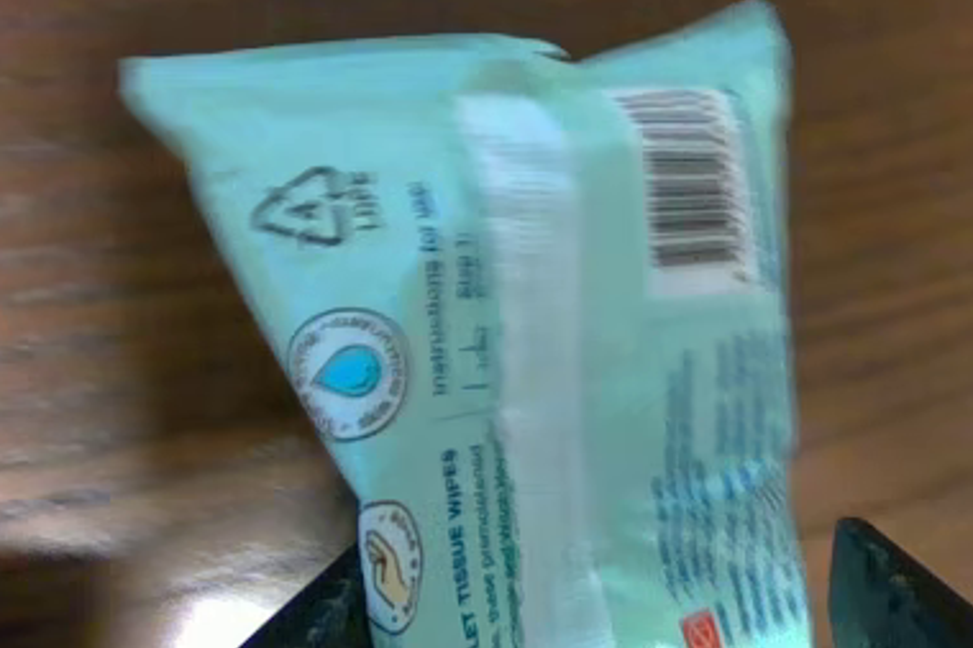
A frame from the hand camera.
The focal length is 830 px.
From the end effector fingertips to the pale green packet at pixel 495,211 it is 4.6 cm.
